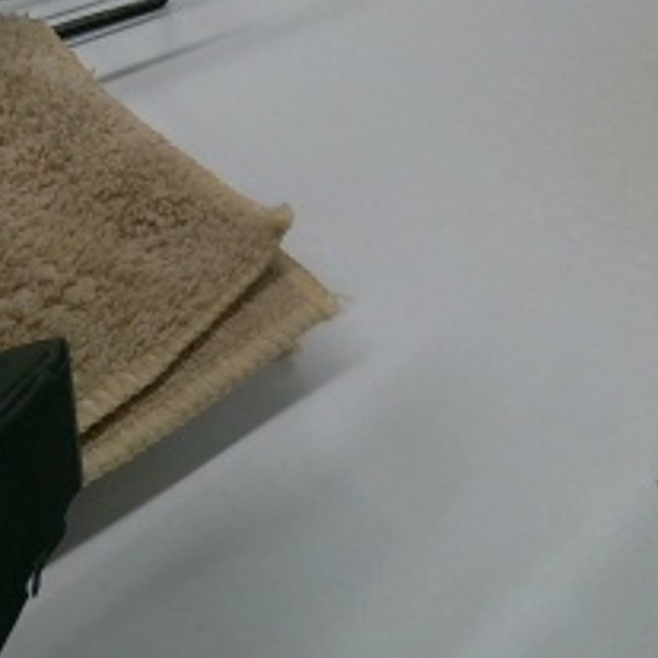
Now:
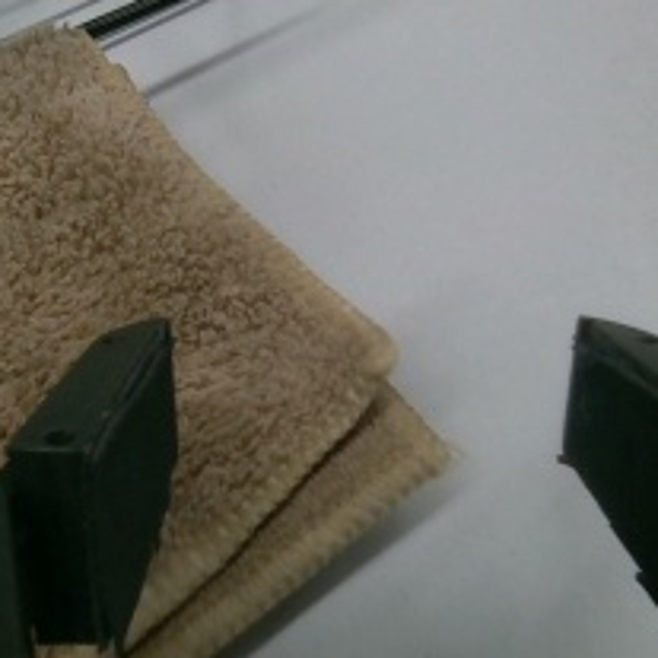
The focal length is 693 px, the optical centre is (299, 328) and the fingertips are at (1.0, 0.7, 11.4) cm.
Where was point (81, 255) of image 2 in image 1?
[36, 170]
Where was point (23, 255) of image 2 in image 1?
out of view
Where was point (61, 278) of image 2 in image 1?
[19, 187]
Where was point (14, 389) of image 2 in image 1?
out of view
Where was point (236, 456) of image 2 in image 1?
[165, 308]
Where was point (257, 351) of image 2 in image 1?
[183, 240]
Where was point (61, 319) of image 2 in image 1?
[18, 215]
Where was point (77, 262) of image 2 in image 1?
[33, 176]
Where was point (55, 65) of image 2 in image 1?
[17, 39]
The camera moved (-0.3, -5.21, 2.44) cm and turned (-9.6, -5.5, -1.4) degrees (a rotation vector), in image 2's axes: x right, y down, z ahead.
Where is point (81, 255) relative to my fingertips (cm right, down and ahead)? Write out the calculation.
In image 1: (36, 170)
Lens distortion: small
Corrected for the turn = (36, 170) rotated by (9.6, 5.5, 1.4) degrees = (103, 43)
Parallax in y = 43 - 255 = -212 px
Pixels from centre = 43 - 328 = -285 px
Depth = (focal length * move down - pixels from centre * move ahead) / parallax = (693 * (-5.21) - (-285) * 2.44) / (-212) = (-3610.53 - (-695.4)) / (-212) = -2915.13 / (-212) = 13.8 cm
Right of the camera = (x - centre x) * depth / focal length = (81 - 299) * 13.8 / 693 = -4.3 cm
Down from the camera = (y - centre y) * depth / focal length = (255 - 328) * 13.8 / 693 = -1.5 cm
Offset = (right, down, depth) - fingertips = (-4.3, -1.5, 13.8) - (1.0, 0.7, 11.4) = (-5.3, -2.2, 2.4) cm
Would the fingertips close on that exact spot? no
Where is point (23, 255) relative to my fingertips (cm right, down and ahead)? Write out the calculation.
In image 1: out of view, so can't triangulate
Estimated depth ~ 13.7 cm
Right of the camera = (x - centre x) * depth / focal length = (23 - 299) * 13.7 / 693 = -5.5 cm
Down from the camera = (y - centre y) * depth / focal length = (255 - 328) * 13.7 / 693 = -1.4 cm
Offset = (right, down, depth) - fingertips = (-5.5, -1.4, 13.7) - (1.0, 0.7, 11.4) = (-6.5, -2.1, 2.3) cm
Would the fingertips close on that exact spot? no
